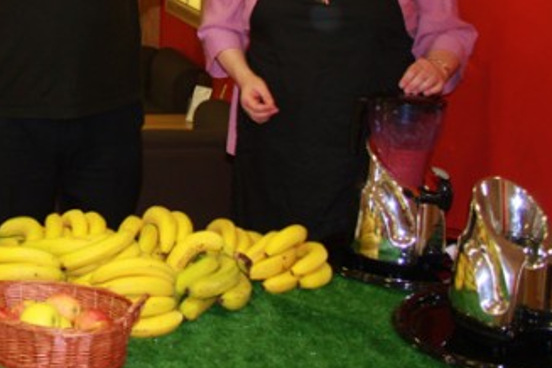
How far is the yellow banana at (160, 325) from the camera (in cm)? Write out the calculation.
Edges: (131, 331), (183, 319)
True span ≈ 8.7 cm
Span in pixels = √((183 - 131)² + (331 - 319)²) = 53 px
Focal length ≈ 1120 px
Depth = focal length × true span / span in pixels = 1120 × 8.7 / 53 = 183.8 cm
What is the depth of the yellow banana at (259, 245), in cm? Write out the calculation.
Edges: (277, 232), (250, 260)
True span ≈ 7.4 cm
Span in pixels = √((277 - 250)² + (260 - 232)²) = 39 px
Depth = focal length × true span / span in pixels = 1120 × 7.4 / 39 = 212.5 cm
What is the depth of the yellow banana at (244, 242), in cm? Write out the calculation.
Edges: (239, 227), (240, 253)
True span ≈ 5.1 cm
Span in pixels = √((240 - 239)² + (253 - 227)²) = 26 px
Depth = focal length × true span / span in pixels = 1120 × 5.1 / 26 = 219.7 cm
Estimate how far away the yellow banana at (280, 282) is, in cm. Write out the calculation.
Edges: (264, 289), (296, 277)
True span ≈ 6.3 cm
Span in pixels = √((296 - 264)² + (289 - 277)²) = 34 px
Depth = focal length × true span / span in pixels = 1120 × 6.3 / 34 = 207.5 cm
